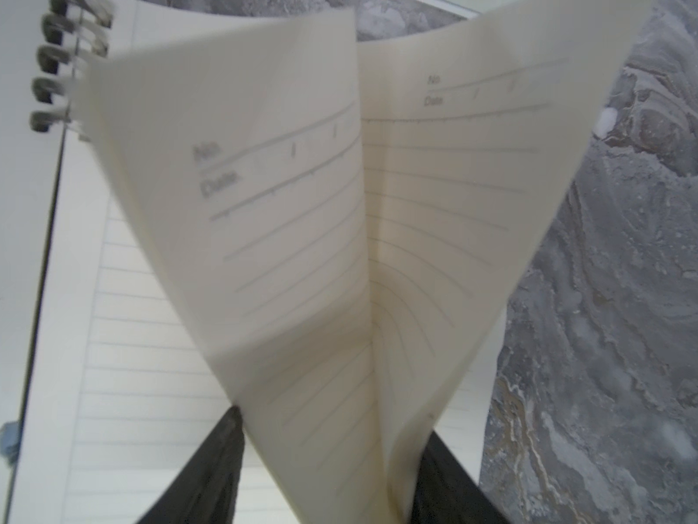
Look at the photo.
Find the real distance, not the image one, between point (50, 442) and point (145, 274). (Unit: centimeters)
6.4 centimeters
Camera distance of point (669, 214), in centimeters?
19.4 centimeters
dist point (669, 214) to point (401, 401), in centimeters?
20.8 centimeters
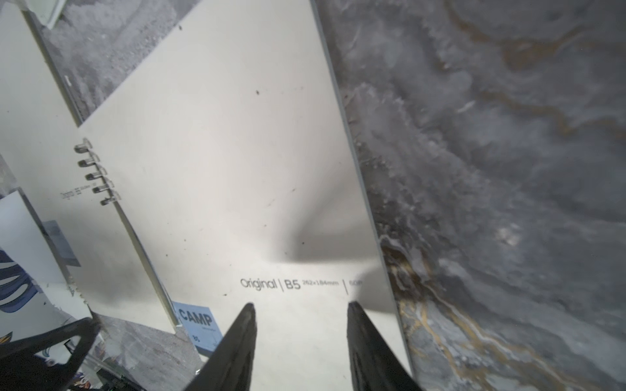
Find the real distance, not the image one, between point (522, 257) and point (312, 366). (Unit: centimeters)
12.9 centimeters
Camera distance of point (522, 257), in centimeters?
7.3 centimeters
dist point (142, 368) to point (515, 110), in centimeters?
47.7 centimeters
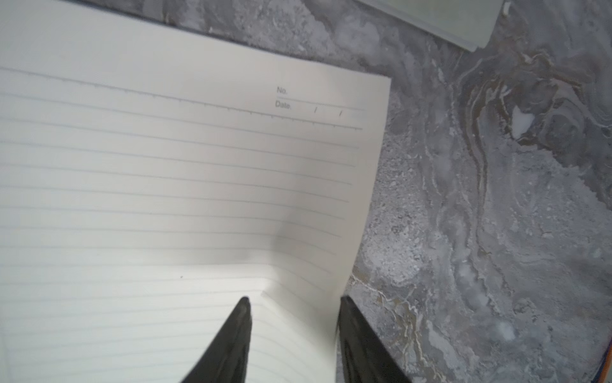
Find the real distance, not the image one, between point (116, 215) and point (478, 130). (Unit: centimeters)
21.6 centimeters
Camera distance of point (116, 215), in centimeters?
9.9 centimeters
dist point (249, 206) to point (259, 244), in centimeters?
2.3 centimeters
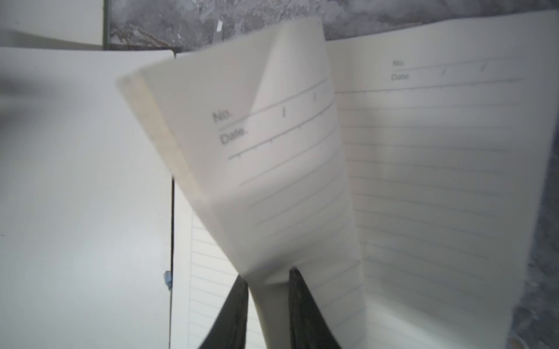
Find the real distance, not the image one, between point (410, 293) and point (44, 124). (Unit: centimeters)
30.5 centimeters
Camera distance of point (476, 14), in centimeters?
8.9 centimeters
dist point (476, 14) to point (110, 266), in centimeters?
27.9 centimeters
